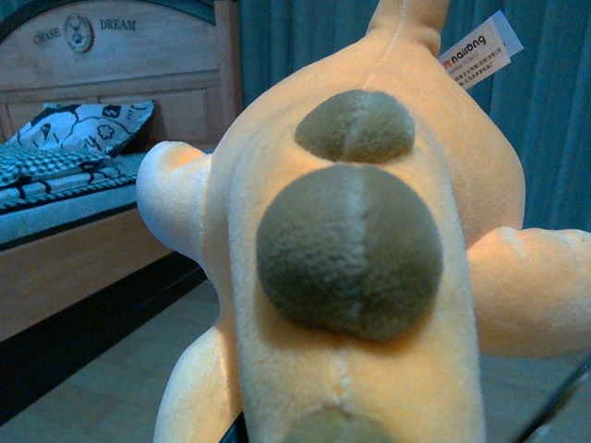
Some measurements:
<question>Depth of the toy at (x=351, y=277) from the viewer in inches?</question>
<answer>2.6</answer>
<question>Range to the spot at pixel (x=262, y=373) in inches?</question>
<answer>3.0</answer>
<question>Camera-to-olive bumps at (x=348, y=249) range in inches?</question>
<answer>2.6</answer>
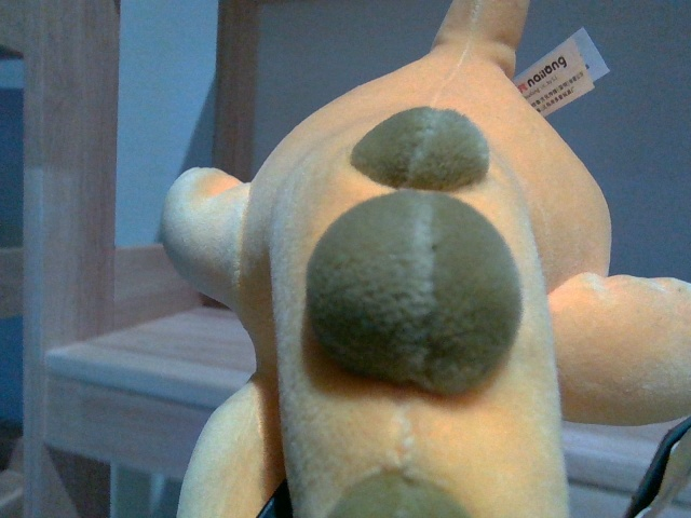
<question>Depth of the wooden shelf board at (x=140, y=362) from the viewer in inches?</question>
<answer>12.0</answer>
<question>Range to the spot at pixel (x=488, y=358) in inches?</question>
<answer>2.4</answer>
<question>Camera-to-spot at pixel (x=308, y=373) range in inches?</question>
<answer>2.6</answer>
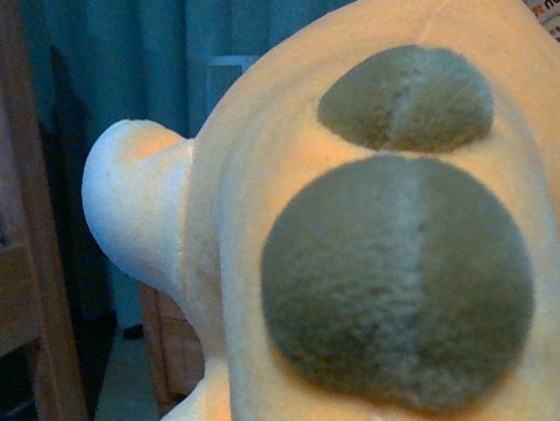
<question>Depth of the spot at pixel (x=401, y=145) from the viewer in inches?</question>
<answer>2.6</answer>
<question>Range to the spot at pixel (x=447, y=413) in inches?</question>
<answer>2.4</answer>
<question>Camera-to-spot at pixel (x=112, y=238) range in inches?</question>
<answer>5.5</answer>
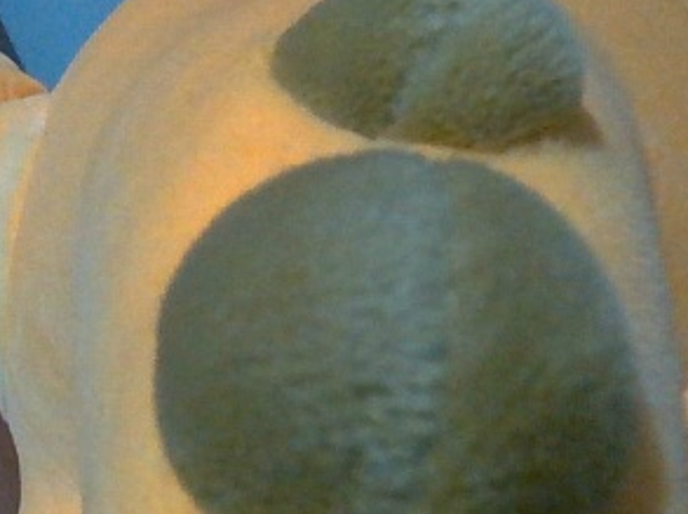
<question>Depth of the spot at pixel (x=254, y=442) from the viewer in inches?</question>
<answer>2.4</answer>
<question>Range to the spot at pixel (x=3, y=221) in inches?</question>
<answer>4.8</answer>
<question>Camera-to-spot at pixel (x=299, y=430) range in inches?</question>
<answer>2.4</answer>
